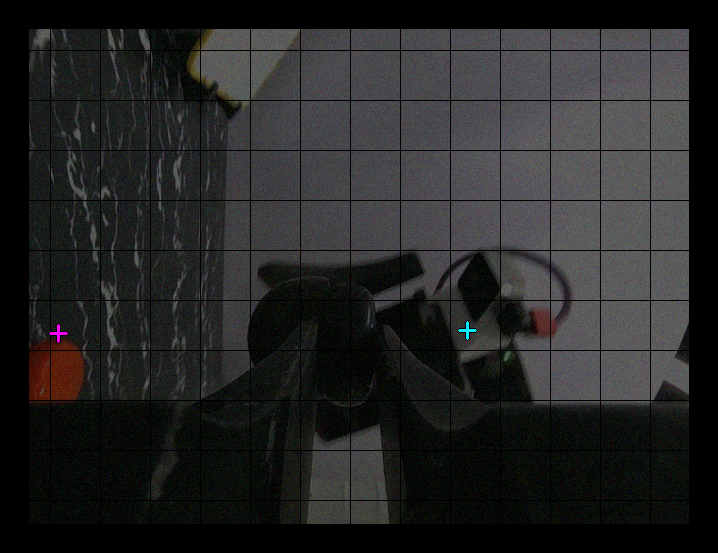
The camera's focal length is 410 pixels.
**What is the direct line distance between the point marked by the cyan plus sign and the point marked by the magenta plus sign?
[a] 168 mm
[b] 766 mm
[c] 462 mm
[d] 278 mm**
d

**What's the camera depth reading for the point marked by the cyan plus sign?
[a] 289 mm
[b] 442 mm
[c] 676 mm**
a

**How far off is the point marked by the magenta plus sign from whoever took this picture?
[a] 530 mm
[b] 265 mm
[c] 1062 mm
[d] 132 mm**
b

